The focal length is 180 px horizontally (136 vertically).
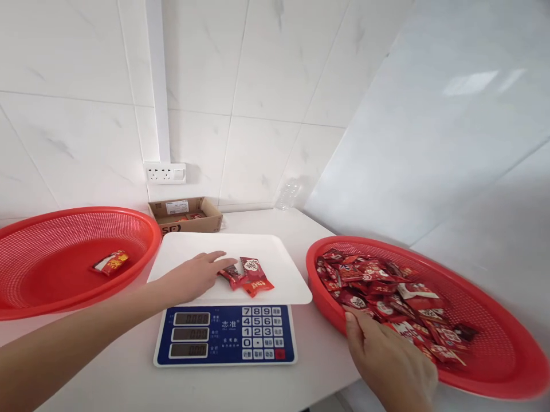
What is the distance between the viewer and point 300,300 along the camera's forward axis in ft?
1.162

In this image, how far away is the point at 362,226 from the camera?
748 millimetres

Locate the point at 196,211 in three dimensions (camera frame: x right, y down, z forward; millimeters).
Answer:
(-296, 28, 641)

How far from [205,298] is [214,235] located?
7.84 inches

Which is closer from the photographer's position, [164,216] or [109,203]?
[109,203]

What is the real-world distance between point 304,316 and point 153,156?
63.2cm

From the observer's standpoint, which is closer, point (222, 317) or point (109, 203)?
point (222, 317)

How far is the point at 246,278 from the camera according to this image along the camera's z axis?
347mm

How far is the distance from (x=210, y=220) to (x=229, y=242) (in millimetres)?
130

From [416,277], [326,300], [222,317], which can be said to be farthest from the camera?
[416,277]

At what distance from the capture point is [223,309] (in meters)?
0.304

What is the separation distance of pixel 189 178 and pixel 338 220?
2.025ft

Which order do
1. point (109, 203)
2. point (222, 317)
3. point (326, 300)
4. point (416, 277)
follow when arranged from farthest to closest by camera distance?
point (416, 277) > point (109, 203) > point (326, 300) > point (222, 317)

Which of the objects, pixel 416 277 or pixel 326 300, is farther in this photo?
pixel 416 277

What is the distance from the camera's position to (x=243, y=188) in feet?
2.276

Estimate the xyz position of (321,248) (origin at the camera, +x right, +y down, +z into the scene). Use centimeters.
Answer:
(11.2, 14.9, 52.5)

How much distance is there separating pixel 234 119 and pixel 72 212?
55.7cm

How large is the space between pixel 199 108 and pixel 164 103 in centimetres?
9.2

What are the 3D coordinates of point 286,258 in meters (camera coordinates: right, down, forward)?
(0.022, 0.162, 0.441)

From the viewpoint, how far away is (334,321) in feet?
1.207

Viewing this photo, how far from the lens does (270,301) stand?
0.337m

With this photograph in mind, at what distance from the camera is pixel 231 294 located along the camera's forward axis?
0.313 m

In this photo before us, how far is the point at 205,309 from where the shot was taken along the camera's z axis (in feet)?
0.954
